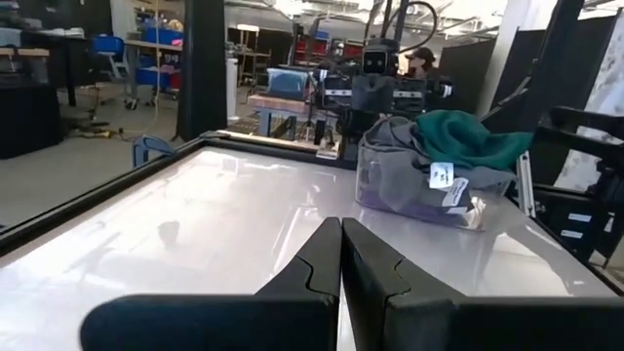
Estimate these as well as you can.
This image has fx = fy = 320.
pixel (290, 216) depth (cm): 51
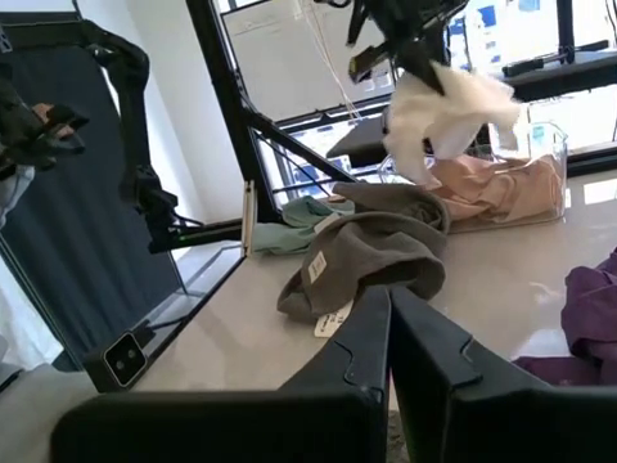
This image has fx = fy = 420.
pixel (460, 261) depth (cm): 49
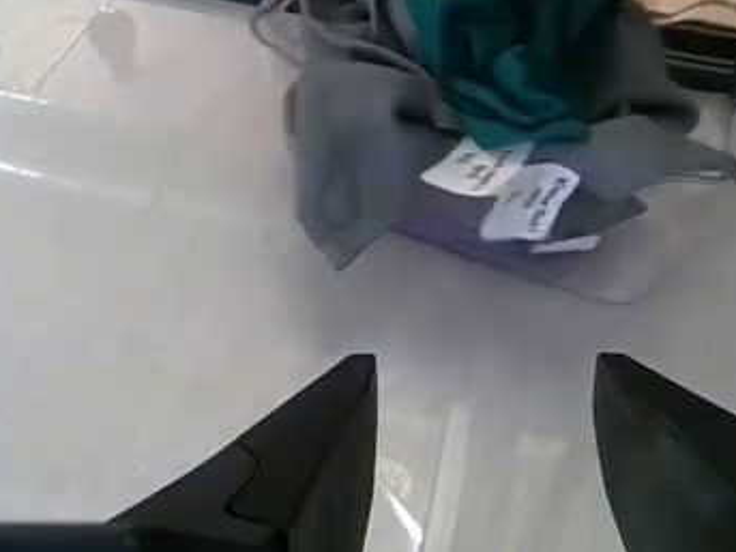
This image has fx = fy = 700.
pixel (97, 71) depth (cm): 50
